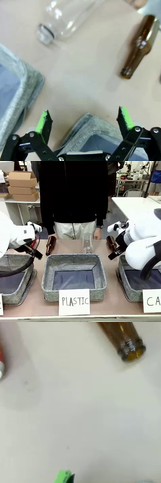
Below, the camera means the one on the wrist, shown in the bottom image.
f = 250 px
From the viewpoint of this photo, point [81, 322] is 28.1 cm away.
Along the camera's viewing axis, the desk near [111, 406] is 25.6 cm out.
The distance separating point [108, 364] and the desk near [111, 406] is roughly 4.5 cm.
Relative to the camera, point [49, 350] sits at a depth of 28.8 cm.
